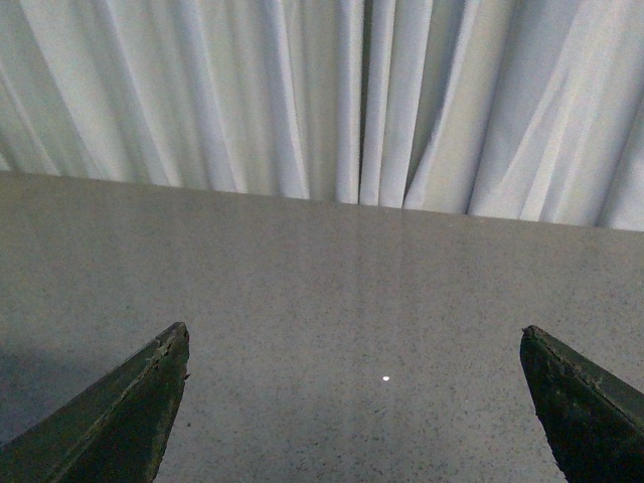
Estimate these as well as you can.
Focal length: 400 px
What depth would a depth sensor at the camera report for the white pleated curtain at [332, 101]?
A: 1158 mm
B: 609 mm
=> B
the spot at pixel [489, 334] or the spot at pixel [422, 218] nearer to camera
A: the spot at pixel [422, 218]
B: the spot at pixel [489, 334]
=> B
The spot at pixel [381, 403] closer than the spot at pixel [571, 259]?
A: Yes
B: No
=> A
